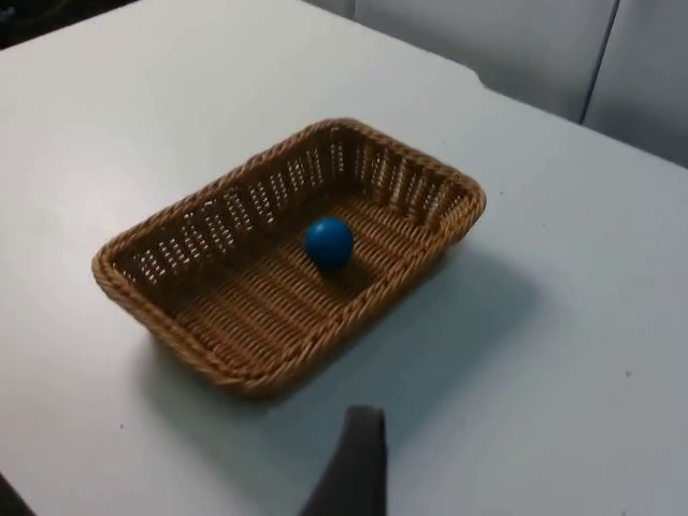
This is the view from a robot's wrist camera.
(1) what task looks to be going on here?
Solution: Probably picking the ball out of the basket or having just placed it there.
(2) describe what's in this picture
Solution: A blue ball sits in a shallow brown woven basket on a white surface, with a dark blurry shape at the bottom edge and pale panels behind.
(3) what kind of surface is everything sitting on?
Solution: A smooth white tabletop
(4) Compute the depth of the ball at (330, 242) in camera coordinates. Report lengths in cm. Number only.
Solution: 54.7
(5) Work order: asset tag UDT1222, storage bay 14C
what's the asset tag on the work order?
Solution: UDT1222
